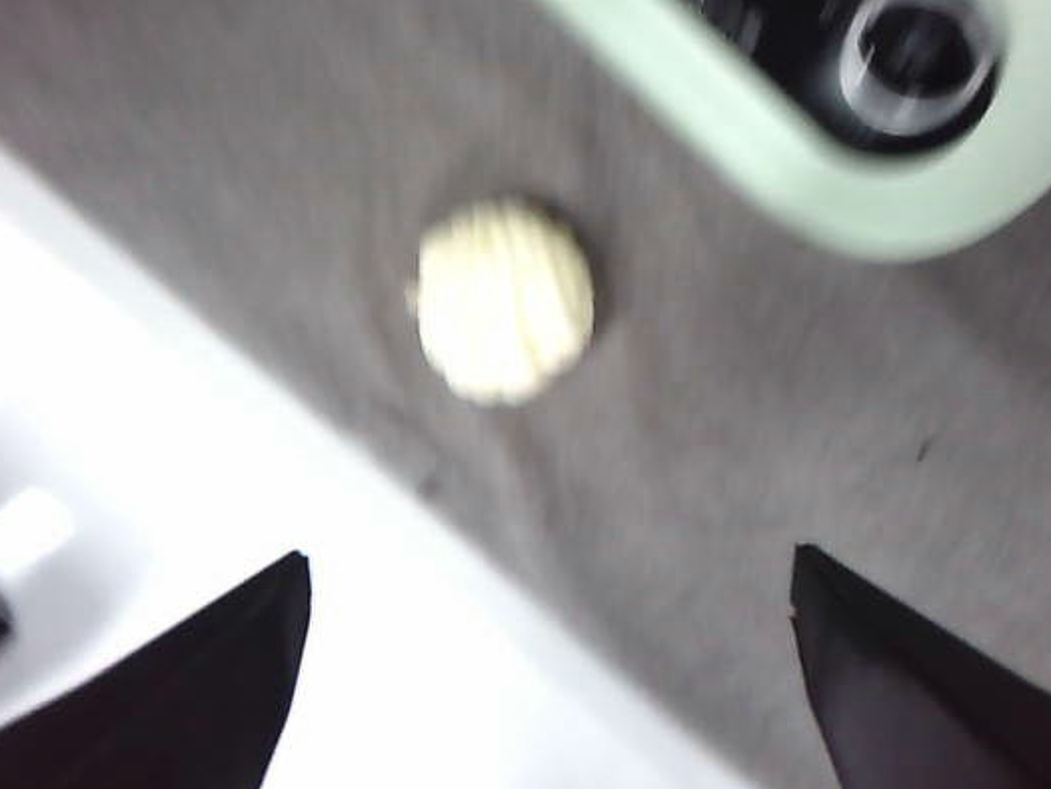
open gripper how much for the bun?
Answer: My estimate is 5.5cm.
What's the distance to the bun from the camera position?
Answer: Its depth is about 25.7cm.
